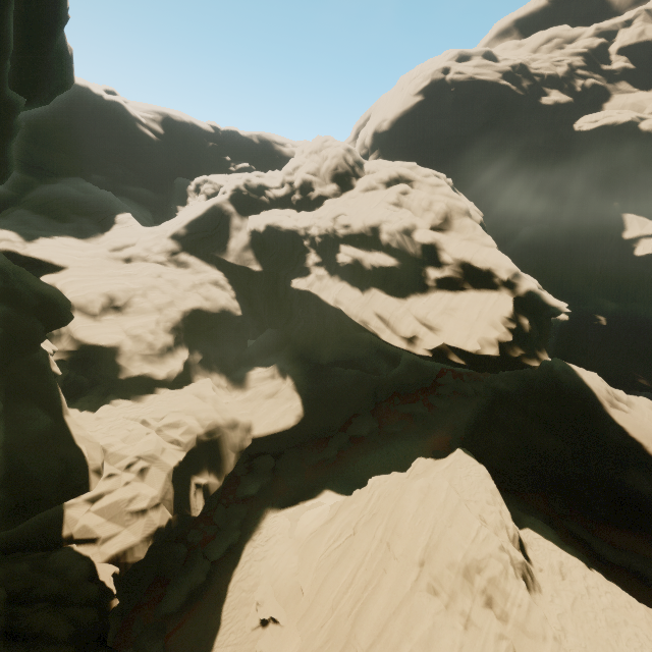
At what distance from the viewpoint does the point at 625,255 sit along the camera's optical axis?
5022 centimetres

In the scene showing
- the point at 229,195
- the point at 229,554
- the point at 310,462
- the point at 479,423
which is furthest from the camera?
the point at 229,195

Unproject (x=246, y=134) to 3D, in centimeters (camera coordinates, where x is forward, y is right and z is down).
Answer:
(6425, -1576, -3765)

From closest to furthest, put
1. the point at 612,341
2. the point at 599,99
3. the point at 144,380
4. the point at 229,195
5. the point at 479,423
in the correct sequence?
the point at 144,380 → the point at 479,423 → the point at 229,195 → the point at 612,341 → the point at 599,99

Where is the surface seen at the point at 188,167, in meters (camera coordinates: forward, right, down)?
(53.62, -22.54, -26.06)

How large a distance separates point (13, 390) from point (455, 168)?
76038 mm

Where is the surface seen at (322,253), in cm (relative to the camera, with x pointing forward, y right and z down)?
(3203, -35, -716)

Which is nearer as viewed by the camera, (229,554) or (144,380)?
(229,554)

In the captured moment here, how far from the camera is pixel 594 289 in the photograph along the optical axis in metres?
51.2

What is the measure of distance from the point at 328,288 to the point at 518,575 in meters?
22.5

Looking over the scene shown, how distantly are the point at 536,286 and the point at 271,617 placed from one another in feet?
88.5

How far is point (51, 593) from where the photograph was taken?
1072 centimetres

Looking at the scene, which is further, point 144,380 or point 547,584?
point 144,380

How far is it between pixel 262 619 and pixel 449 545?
431 inches

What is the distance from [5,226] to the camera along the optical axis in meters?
27.5

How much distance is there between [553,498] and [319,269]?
2792 cm

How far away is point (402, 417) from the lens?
3809cm

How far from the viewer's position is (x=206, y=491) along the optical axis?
1989cm

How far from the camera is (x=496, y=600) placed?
1316 cm

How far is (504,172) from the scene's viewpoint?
2485 inches

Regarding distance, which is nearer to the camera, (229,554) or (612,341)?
(229,554)

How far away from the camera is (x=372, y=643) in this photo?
40.8ft

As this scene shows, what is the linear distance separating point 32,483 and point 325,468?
21.2 meters
